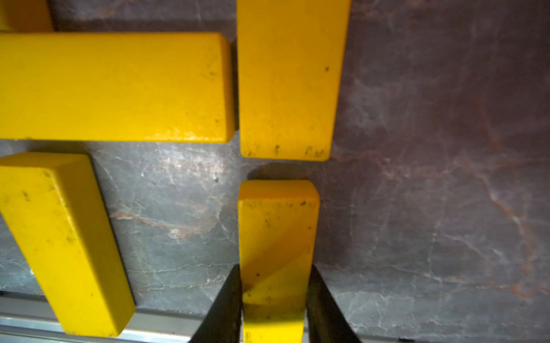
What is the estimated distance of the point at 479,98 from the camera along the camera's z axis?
0.069 m

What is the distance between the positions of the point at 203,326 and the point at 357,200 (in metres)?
0.072

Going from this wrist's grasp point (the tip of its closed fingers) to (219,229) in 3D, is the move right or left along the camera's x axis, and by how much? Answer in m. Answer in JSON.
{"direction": "left", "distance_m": 0.026}

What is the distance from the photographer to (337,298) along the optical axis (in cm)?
10.6

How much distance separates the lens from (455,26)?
6.2cm

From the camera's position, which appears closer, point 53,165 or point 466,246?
point 53,165

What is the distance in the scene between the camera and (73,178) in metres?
0.075

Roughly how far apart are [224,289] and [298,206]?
0.143 ft

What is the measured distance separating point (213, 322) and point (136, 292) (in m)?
0.076

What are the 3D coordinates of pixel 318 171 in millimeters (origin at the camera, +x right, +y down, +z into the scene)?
(19, 2, 81)

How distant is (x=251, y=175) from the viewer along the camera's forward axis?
8.2cm

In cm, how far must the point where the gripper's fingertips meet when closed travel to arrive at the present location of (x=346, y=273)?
3.8

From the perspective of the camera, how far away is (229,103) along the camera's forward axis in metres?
0.061

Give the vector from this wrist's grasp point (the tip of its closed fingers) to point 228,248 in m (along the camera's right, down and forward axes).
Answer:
(-0.022, -0.013, 0.001)

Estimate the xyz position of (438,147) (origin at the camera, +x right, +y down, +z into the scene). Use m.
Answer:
(0.065, -0.008, 0.076)

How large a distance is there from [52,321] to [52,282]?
68 mm

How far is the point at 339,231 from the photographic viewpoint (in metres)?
0.090

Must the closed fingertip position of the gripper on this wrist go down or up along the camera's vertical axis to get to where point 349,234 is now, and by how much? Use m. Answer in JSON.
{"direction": "up", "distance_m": 0.021}

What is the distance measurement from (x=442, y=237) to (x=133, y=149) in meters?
0.143

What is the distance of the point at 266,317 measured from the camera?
9.1 centimetres

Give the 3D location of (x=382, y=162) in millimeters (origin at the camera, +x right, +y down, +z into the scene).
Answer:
(45, -2, 79)

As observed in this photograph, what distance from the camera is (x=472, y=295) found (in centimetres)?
10.1

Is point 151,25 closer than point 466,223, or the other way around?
point 151,25

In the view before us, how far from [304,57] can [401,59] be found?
3.7 centimetres

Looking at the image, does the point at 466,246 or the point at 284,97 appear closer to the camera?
the point at 284,97
